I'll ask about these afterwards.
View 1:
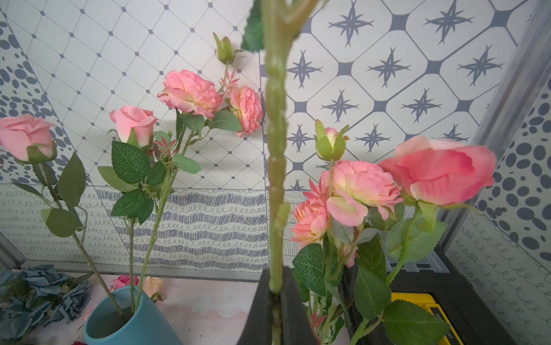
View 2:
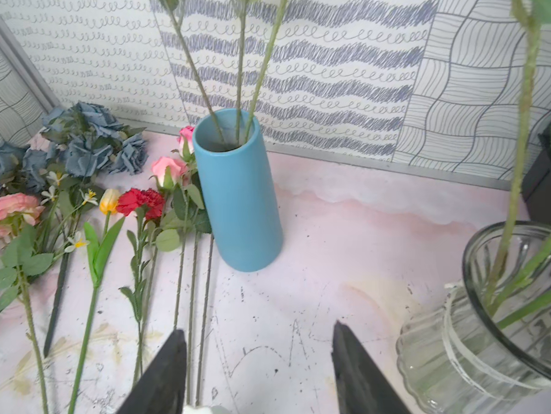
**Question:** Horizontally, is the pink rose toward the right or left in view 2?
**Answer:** left

